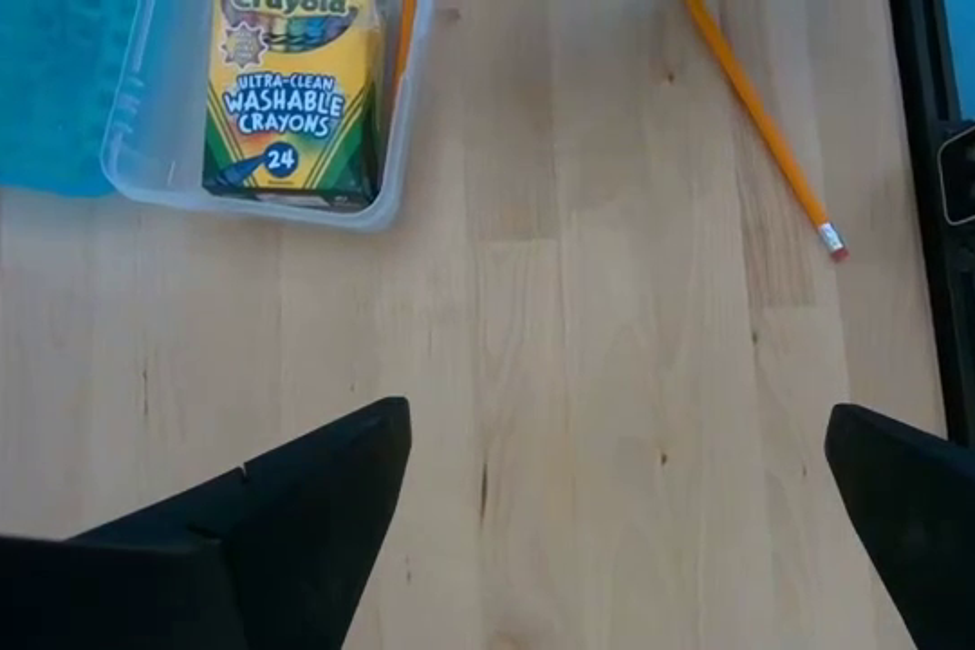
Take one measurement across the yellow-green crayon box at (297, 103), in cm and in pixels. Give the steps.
Physical span ~ 7.5 cm
Edges: (208, 102), (379, 105)
Span in the image = sqrt((379 - 208)**2 + (105 - 102)**2) = 171 px
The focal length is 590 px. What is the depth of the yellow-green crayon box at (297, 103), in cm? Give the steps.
Depth = focal length * physical span / span in the image = 590 * 7.5 / 171 = 25.9 cm
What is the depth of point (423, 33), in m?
0.29
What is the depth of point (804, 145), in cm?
30.5
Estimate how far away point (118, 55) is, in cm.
29.8
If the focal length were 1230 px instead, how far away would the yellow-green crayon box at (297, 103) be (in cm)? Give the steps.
Depth = focal length * physical span / span in the image = 1230 * 7.5 / 171 = 53.9 cm
